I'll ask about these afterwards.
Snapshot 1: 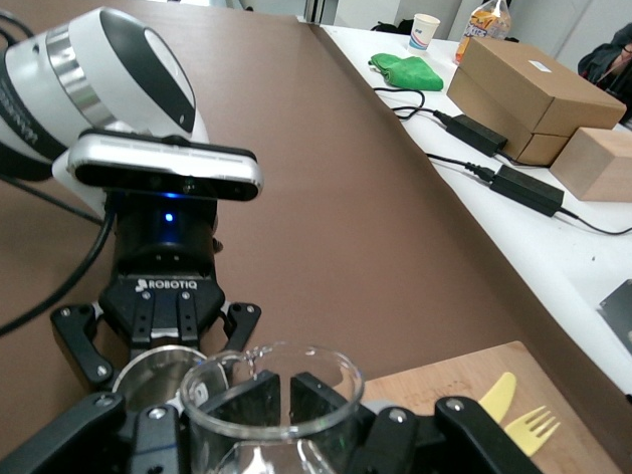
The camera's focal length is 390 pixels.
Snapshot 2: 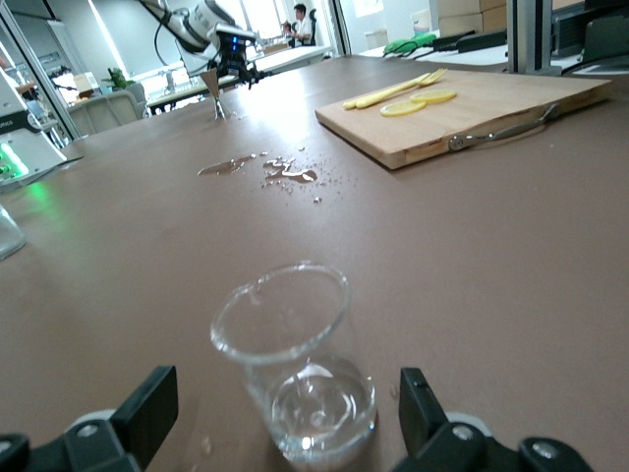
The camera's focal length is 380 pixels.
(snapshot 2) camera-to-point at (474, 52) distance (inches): 34.2
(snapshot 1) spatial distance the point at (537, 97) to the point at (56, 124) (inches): 27.8
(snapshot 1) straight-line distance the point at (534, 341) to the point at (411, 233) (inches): 7.4
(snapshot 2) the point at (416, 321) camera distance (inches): 7.4
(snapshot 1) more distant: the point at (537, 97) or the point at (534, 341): point at (537, 97)
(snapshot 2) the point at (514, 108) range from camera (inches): 14.7
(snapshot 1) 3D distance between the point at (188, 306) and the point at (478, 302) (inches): 13.5
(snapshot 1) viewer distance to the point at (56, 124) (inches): 9.4
